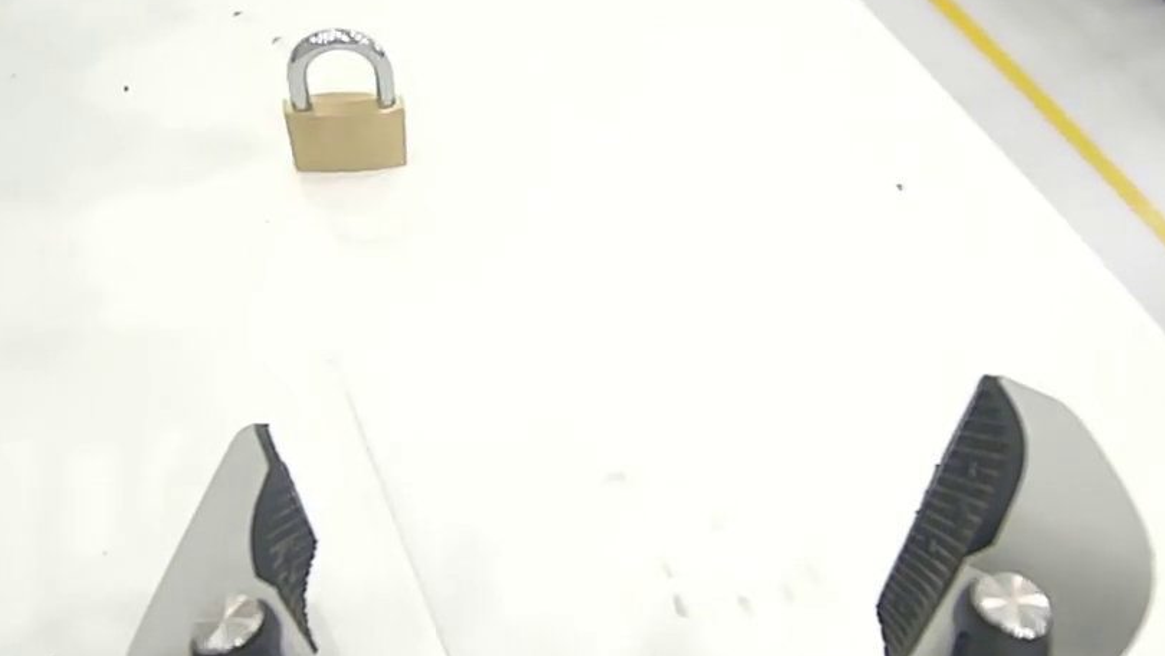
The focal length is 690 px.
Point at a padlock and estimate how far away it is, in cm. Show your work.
Position in the image: (340, 131)
Opposite edges: (339, 29), (348, 170)
Apparent size = √((348 − 339)² + (170 − 29)²) = 141 px
True size ≈ 5.6 cm
Distance from the camera = focal length × true size / apparent size = 690 × 5.6 / 141 = 27.4 cm
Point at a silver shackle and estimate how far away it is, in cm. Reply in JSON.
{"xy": [321, 41], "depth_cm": 23.9}
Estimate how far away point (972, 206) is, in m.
0.367
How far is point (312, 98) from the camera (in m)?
0.260
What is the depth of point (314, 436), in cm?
23.7
